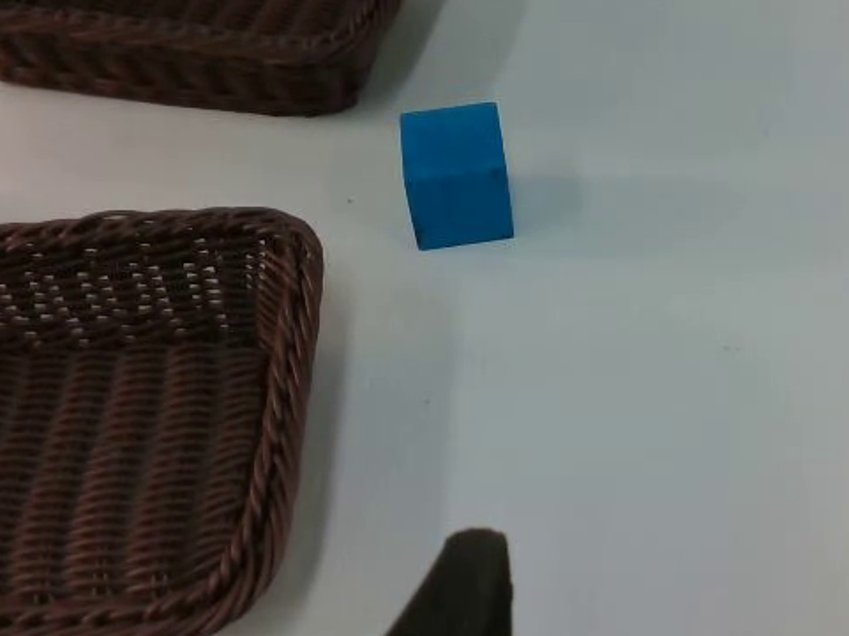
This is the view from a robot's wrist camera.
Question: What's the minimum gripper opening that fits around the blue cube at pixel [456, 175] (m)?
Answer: That'd be about 0.048 m.

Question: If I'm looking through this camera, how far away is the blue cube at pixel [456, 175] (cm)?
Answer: About 50.1 cm from the camera.

